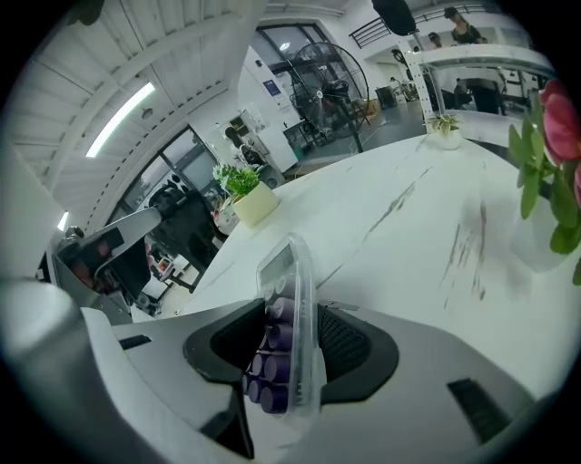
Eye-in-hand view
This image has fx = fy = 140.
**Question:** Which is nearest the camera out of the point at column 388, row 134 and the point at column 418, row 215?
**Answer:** point at column 418, row 215

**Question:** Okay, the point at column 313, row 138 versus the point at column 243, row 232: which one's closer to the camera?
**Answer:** point at column 243, row 232

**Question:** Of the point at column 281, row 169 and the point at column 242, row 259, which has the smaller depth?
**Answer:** point at column 242, row 259

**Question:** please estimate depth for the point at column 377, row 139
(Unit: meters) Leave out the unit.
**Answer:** 1.62

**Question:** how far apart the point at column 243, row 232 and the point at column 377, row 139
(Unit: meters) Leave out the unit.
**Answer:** 2.36

